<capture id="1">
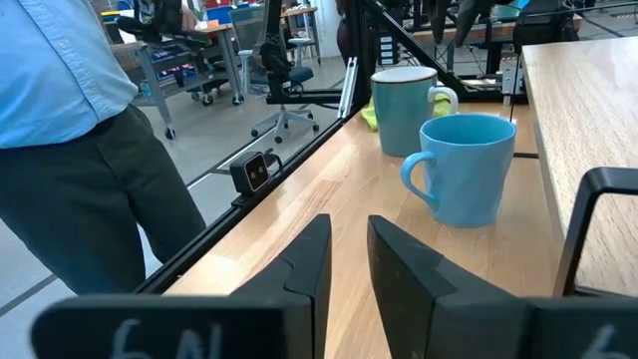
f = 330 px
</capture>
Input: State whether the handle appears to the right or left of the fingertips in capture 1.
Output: right
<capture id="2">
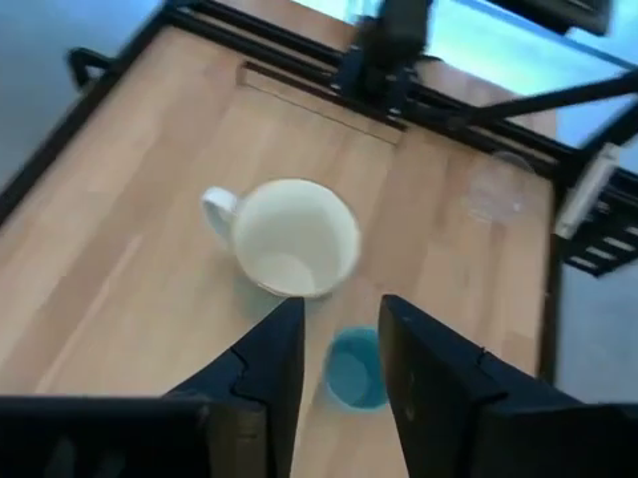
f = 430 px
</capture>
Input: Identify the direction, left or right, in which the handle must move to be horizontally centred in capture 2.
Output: right
